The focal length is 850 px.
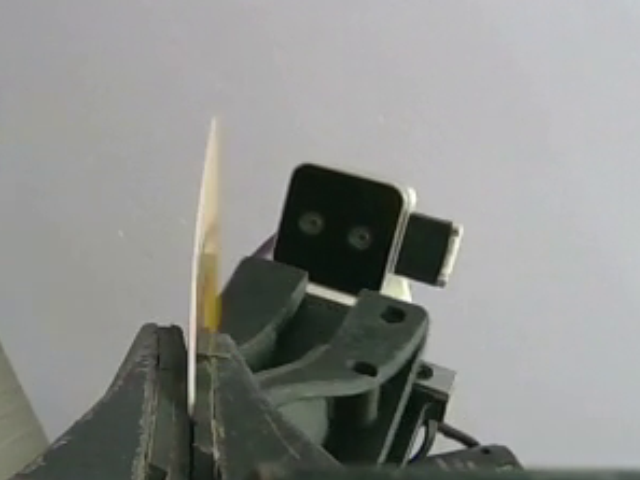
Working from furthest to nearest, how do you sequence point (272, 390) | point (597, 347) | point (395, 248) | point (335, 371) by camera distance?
1. point (597, 347)
2. point (395, 248)
3. point (335, 371)
4. point (272, 390)

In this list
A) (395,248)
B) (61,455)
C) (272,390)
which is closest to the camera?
(61,455)

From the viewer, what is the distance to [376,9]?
2.369 feet

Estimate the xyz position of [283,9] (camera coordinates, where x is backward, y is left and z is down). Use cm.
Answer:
(-73.0, 3.3, -19.7)

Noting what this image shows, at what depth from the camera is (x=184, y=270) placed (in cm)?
73.4

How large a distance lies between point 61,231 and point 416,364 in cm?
55.2

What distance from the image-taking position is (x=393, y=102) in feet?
2.361

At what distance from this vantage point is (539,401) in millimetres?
705

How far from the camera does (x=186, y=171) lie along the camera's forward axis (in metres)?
0.735

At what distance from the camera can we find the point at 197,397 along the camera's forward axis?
110 mm

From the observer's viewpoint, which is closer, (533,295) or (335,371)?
(335,371)

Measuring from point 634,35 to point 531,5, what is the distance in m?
0.082

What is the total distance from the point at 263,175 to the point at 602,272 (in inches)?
11.15

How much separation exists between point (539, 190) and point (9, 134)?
46.2cm

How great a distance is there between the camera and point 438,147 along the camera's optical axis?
2.348ft

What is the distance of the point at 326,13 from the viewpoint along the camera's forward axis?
0.726m

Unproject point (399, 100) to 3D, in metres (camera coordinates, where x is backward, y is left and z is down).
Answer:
(-0.719, -0.064, -0.116)

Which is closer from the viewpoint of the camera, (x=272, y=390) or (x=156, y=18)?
(x=272, y=390)

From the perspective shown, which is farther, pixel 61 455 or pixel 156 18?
pixel 156 18

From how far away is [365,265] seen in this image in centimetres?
29.8

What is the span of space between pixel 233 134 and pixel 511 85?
0.760 feet

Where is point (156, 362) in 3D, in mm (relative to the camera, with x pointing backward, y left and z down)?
(-124, 24, 18)

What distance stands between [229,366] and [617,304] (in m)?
0.628
